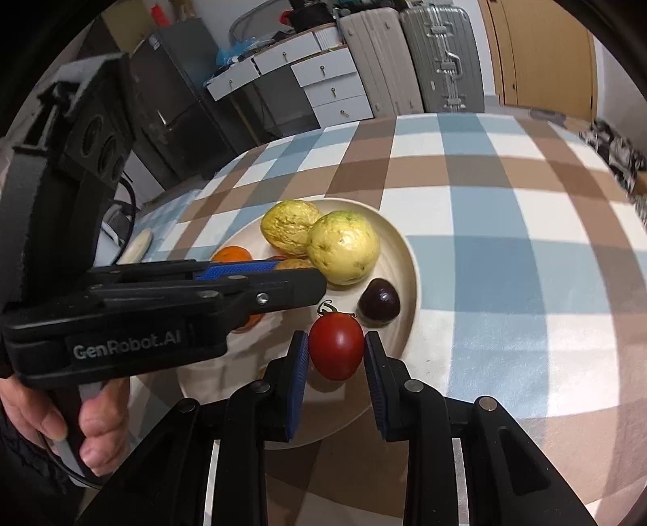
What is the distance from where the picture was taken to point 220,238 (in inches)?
11.59

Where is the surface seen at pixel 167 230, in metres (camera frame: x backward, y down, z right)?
(-0.640, -0.157, -0.526)

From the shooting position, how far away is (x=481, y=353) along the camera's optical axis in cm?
12.3

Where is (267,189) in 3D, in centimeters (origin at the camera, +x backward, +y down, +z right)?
(-32.3, -12.7, -9.5)

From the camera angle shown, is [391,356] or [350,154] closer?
[391,356]

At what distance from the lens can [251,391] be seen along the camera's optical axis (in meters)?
0.07

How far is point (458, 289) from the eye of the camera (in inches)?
5.95

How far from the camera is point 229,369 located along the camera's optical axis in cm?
17.2

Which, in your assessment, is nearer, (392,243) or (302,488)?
(302,488)

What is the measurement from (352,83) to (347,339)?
146.0 cm

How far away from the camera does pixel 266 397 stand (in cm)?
7.2

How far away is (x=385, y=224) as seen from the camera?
16.9 cm

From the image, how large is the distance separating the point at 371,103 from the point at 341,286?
1.40 meters

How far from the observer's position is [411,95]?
1018 mm

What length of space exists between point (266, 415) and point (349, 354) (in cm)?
5.3

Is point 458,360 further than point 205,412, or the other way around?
point 458,360

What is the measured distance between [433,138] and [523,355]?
274mm
